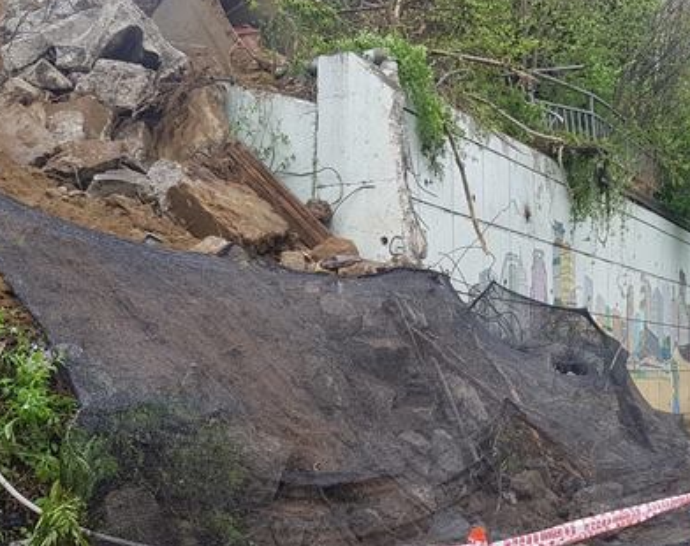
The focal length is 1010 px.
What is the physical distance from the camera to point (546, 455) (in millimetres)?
8203

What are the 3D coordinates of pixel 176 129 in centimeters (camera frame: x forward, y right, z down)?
(1197, -197, -169)

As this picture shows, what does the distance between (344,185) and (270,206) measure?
3.71 ft

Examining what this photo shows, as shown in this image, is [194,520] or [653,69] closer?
[194,520]

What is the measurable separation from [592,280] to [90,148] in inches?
391

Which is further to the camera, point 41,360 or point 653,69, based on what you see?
point 653,69

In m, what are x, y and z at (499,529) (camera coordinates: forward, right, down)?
(7.01, 1.08, 1.80)

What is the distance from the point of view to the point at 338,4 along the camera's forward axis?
16.8 meters

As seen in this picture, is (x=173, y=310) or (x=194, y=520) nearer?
(x=194, y=520)

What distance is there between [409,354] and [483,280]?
5.75m

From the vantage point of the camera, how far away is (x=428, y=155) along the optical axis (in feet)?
40.6

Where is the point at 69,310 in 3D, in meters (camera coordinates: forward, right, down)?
(6.47, -1.75, 0.24)

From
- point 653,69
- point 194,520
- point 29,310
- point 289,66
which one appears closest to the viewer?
point 194,520

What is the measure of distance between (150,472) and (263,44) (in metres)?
9.79

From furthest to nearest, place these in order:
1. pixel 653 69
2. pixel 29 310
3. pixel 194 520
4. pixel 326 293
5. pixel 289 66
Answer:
1. pixel 653 69
2. pixel 289 66
3. pixel 326 293
4. pixel 29 310
5. pixel 194 520

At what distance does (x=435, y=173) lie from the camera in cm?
1252

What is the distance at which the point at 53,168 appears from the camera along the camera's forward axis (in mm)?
10384

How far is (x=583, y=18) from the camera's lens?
694 inches

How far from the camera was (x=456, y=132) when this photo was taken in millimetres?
12943

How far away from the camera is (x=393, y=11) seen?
1587 centimetres

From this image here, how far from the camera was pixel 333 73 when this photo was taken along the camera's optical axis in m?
12.1

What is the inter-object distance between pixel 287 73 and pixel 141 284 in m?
6.67

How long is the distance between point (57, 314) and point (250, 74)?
7.42 metres
